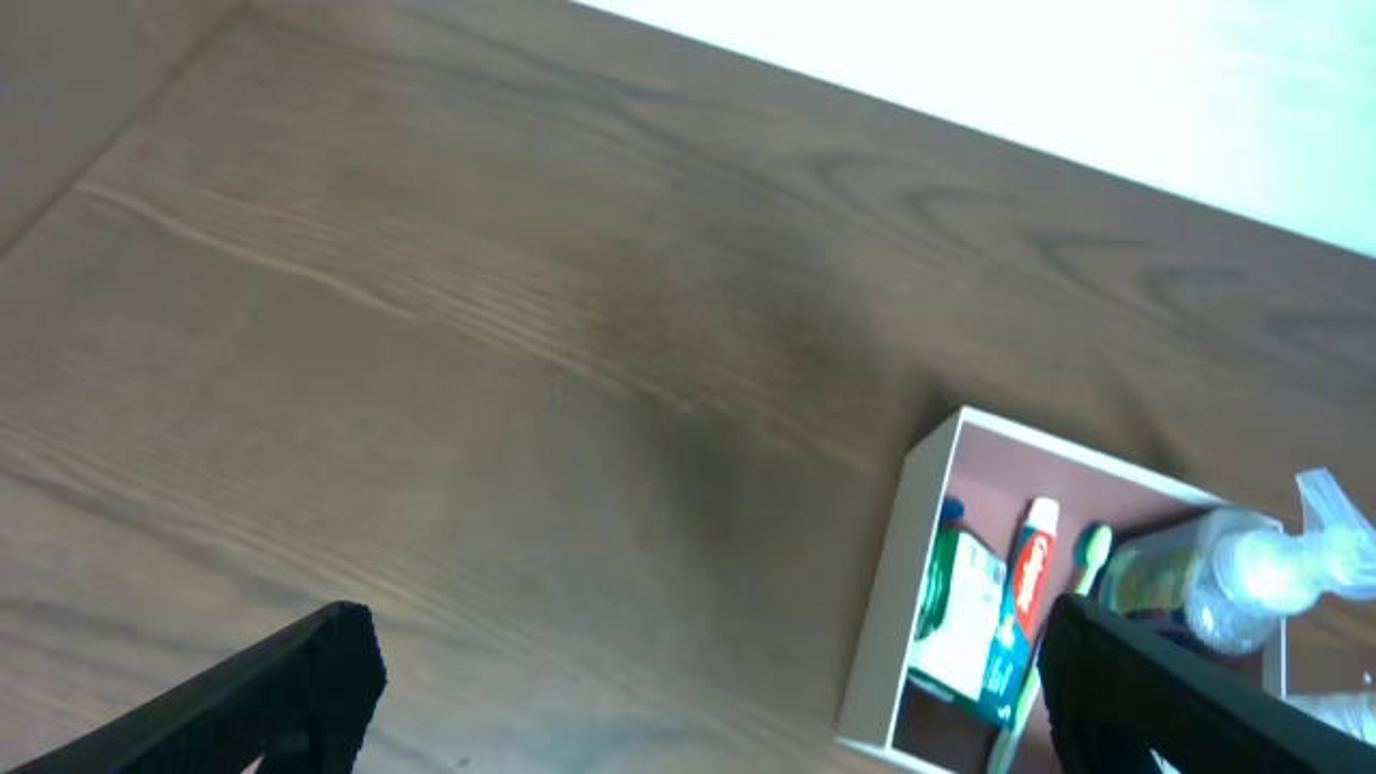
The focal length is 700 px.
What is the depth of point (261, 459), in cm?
44.6
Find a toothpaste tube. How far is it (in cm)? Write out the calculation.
Pixel: (1028, 568)
Edge pixels: (993, 721), (1047, 500)
Size in the image = sqrt((1047 - 993)**2 + (721 - 500)**2) = 228 px
True size ~ 14.4 cm
Distance = focal length * true size / size in the image = 700 * 14.4 / 228 = 44.2 cm
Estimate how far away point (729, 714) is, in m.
0.41
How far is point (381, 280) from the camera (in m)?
0.51
